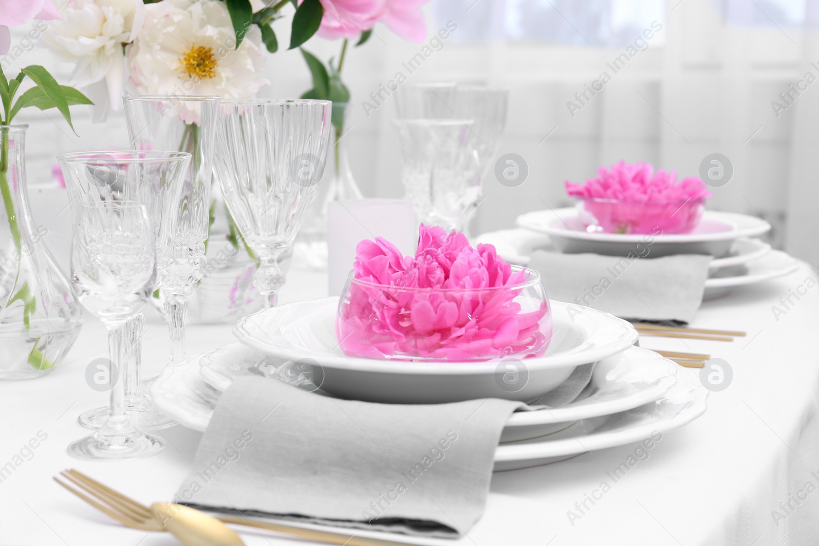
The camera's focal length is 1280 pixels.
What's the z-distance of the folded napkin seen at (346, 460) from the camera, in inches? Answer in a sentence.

The folded napkin seen at (346, 460) lies at roughly 24.5 inches from the camera.

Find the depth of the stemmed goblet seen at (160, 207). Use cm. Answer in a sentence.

Looking through the camera, the stemmed goblet seen at (160, 207) is about 71.0 centimeters away.

